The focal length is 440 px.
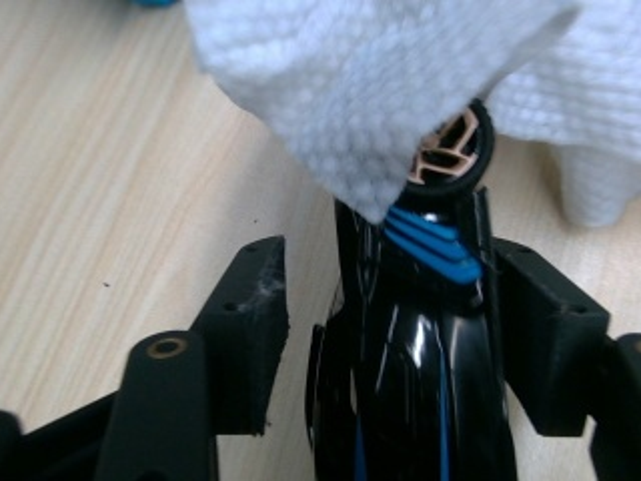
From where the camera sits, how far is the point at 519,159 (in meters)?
0.131

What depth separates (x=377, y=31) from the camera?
0.079 metres

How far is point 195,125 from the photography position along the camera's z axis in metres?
0.157

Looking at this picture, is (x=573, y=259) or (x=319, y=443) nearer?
(x=319, y=443)

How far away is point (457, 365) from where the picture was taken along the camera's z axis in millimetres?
70

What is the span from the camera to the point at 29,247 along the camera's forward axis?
0.159 m

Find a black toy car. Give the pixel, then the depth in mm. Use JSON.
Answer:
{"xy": [411, 369], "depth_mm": 71}

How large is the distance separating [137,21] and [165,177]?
68 mm

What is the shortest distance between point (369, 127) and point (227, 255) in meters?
0.085

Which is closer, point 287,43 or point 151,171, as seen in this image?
point 287,43

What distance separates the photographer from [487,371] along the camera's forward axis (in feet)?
0.230

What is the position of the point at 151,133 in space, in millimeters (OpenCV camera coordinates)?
(-60, -39, 159)

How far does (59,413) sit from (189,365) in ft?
0.364

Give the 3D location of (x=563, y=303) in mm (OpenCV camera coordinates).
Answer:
(39, 10, 68)

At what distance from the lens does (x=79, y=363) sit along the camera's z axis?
5.72 inches

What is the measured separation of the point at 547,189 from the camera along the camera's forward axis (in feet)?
0.417

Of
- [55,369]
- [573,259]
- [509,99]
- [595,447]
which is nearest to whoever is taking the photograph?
[595,447]

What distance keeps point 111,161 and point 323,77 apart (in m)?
0.109
